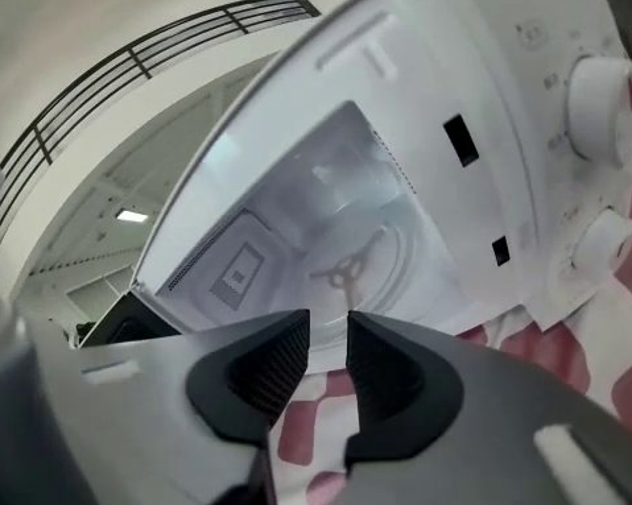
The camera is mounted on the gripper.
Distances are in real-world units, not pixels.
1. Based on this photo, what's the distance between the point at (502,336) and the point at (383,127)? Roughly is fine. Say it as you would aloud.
twenty centimetres
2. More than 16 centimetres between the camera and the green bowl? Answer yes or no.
not in view
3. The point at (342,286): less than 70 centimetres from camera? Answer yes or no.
yes
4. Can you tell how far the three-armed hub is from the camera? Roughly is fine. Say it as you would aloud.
thirty-three centimetres
